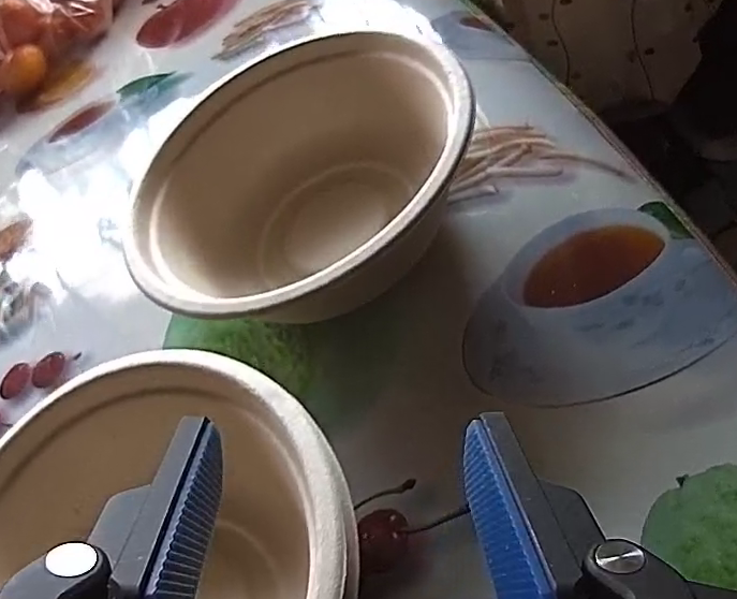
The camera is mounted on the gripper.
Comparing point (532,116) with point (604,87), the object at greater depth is point (604,87).
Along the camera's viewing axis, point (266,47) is 0.358 m out.
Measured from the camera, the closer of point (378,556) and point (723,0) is point (378,556).
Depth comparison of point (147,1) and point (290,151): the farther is point (147,1).
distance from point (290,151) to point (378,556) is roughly 0.163 m
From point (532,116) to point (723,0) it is 0.381 m.
